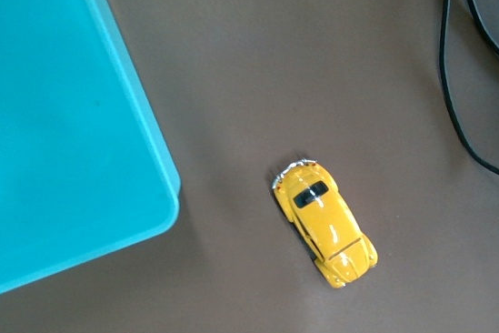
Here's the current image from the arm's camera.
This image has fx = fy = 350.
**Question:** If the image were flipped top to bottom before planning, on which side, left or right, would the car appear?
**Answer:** right

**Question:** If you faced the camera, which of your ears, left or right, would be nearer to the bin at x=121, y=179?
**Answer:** right

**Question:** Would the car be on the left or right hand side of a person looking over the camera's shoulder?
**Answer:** right

